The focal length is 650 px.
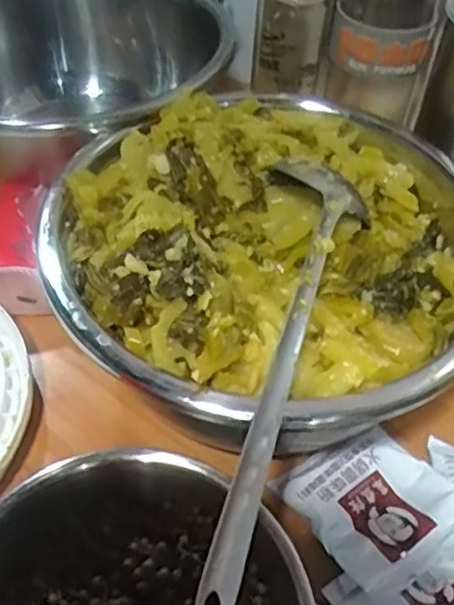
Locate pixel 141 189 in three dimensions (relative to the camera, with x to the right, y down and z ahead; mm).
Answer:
(-50, -66, 372)

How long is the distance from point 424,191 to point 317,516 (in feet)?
0.737

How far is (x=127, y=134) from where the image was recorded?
0.433 meters

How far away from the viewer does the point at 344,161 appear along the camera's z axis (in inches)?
17.81

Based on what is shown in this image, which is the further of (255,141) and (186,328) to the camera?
(255,141)

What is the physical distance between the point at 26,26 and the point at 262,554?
1.525 feet

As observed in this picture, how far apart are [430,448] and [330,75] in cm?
30.8

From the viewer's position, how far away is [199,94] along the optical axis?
44.8 cm

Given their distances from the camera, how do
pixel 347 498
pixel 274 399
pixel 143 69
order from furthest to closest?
pixel 143 69 → pixel 347 498 → pixel 274 399

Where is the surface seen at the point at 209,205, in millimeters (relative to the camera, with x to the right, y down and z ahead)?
(-10, -56, 374)

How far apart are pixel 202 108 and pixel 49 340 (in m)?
0.203

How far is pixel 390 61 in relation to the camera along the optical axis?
486mm

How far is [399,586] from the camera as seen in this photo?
0.342 meters

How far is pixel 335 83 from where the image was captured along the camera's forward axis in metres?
0.541

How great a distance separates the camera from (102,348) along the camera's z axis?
0.325m

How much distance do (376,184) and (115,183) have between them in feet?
0.589

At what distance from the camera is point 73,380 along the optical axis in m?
0.441

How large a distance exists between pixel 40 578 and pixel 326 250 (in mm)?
216

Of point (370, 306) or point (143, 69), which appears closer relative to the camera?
point (370, 306)

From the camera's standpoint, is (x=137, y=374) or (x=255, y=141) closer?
(x=137, y=374)

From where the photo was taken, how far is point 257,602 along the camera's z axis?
0.311 m

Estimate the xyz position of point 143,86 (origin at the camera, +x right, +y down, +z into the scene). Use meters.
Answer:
(-0.077, -0.200, 0.593)

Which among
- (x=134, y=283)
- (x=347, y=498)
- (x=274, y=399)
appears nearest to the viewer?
(x=274, y=399)
